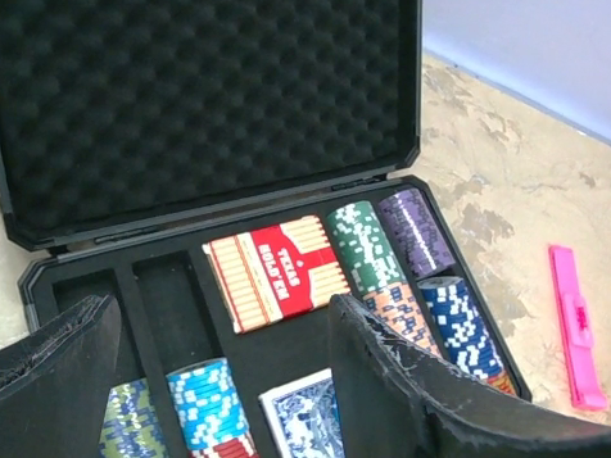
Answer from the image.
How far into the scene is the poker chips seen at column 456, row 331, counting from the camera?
Roughly 42.6 cm.
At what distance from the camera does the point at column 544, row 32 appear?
Roughly 62.8 cm.
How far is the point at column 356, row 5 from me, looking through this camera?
Roughly 43.5 cm.
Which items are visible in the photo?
The photo shows an open black case, stacks of colored poker chips, a red and cream box labeled Texas Hold'em, a deck with a blue and white design, and a bright pink plastic object.
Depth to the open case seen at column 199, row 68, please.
Roughly 38.1 cm.
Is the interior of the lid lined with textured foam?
Yes, it is.
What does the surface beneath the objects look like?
The surface is beige with irregular, darker brownish patches.
